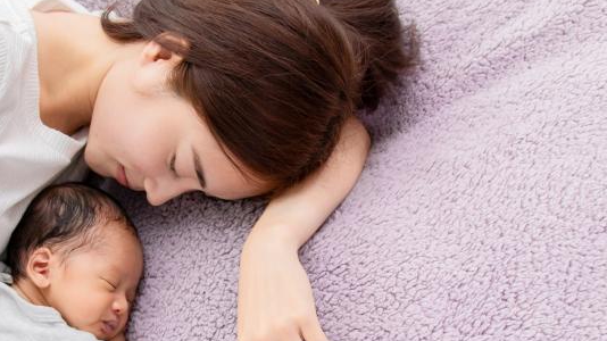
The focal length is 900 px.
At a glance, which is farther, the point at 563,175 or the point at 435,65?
the point at 435,65

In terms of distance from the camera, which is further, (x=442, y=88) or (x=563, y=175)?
(x=442, y=88)

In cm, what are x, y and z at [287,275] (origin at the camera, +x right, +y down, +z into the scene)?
(-2, 12, 100)

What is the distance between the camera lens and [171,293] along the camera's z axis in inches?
44.3

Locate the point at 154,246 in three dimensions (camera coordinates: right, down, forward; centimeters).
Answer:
(-20, 10, 118)

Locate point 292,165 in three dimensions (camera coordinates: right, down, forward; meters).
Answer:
(-0.01, -0.01, 1.07)

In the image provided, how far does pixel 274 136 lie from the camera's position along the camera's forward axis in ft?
3.38

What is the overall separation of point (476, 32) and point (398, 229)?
1.06 feet

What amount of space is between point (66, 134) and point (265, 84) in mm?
283

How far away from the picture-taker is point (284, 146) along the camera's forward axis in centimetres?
104

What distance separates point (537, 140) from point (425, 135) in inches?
6.6

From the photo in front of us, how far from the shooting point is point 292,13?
1.03 metres

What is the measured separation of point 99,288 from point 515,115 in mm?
544

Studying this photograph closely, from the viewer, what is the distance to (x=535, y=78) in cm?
114

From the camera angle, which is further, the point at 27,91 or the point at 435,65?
the point at 435,65

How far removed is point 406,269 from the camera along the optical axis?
3.34ft

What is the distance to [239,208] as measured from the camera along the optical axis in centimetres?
115

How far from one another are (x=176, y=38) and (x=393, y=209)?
1.08 feet

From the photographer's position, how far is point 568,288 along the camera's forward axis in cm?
96

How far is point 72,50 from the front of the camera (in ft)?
3.55

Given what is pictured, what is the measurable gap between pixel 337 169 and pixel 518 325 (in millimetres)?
318
